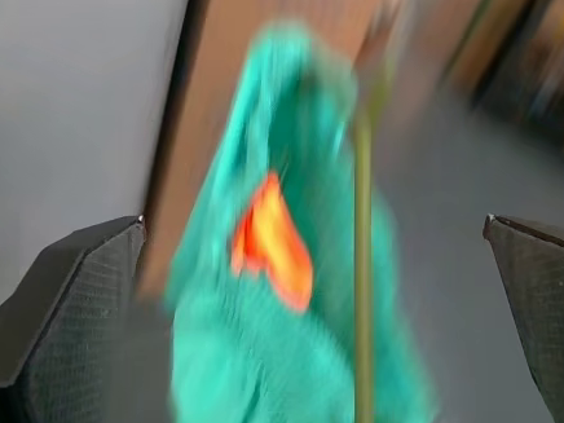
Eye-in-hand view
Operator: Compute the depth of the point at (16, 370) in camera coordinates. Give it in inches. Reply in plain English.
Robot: The distance between the lens and the point at (16, 370) is 2.4 in.
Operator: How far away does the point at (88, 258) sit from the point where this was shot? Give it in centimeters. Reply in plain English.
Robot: The depth of the point at (88, 258) is 7.9 cm.
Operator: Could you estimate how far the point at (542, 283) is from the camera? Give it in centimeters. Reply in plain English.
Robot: In this image, the depth of the point at (542, 283) is roughly 8.8 cm.
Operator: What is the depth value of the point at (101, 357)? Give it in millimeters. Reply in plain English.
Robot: The camera is separated from the point at (101, 357) by 82 mm.
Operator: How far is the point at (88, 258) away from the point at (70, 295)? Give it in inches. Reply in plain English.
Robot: As the crow flies, the point at (88, 258) to the point at (70, 295) is 0.3 in.
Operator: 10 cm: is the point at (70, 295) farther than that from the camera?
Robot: No
